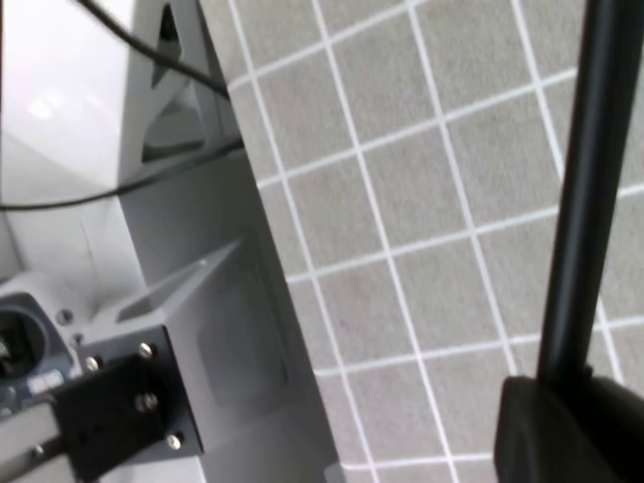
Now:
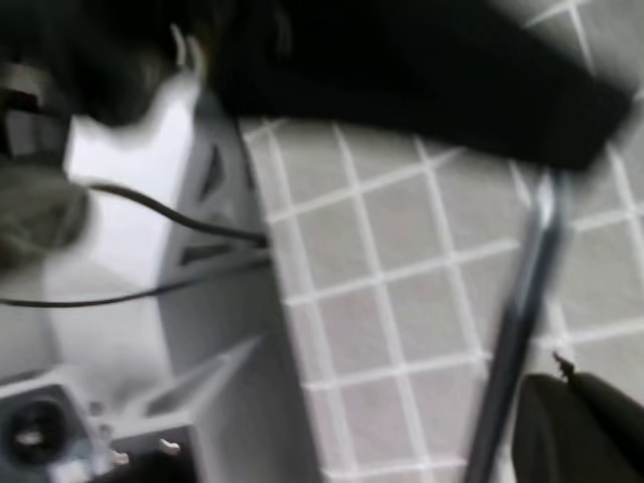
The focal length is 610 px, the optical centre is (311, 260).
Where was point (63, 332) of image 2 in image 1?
[26, 238]
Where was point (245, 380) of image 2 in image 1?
[224, 281]
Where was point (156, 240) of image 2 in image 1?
[112, 134]
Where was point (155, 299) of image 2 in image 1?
[117, 198]
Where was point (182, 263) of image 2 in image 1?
[144, 160]
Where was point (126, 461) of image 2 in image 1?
[96, 368]
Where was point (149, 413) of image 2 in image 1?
[121, 318]
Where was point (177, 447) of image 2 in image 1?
[148, 348]
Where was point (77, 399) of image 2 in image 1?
[47, 308]
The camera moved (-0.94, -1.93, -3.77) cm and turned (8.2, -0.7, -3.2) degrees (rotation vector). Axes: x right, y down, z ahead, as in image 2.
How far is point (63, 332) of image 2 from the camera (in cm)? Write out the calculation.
Match in image 1: (26, 238)
Lens distortion: small
Without the rotation = (26, 238) rotated by (-8.2, 0.7, 3.2) degrees = (33, 310)
Shift in x = 33 - 63 = -30 px
Pixels from centre = 33 - 311 = -278 px
Depth = (focal length * move right - pixels from centre * move ahead) / shift = (610 * (-0.94) - (-278) * (-3.77)) / (-30) = (-573.4 - 1048.06) / (-30) = -1621.46 / (-30) = 54.0 cm
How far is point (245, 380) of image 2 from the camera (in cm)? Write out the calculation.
Match in image 1: (224, 281)
Lens distortion: small
Without the rotation = (224, 281) rotated by (-8.2, 0.7, 3.2) degrees = (227, 364)
Shift in x = 227 - 245 = -18 px
Pixels from centre = 227 - 311 = -84 px
Depth = (focal length * move right - pixels from centre * move ahead) / shift = (610 * (-0.94) - (-84) * (-3.77)) / (-18) = (-573.4 - 316.68) / (-18) = -890.08 / (-18) = 49.4 cm
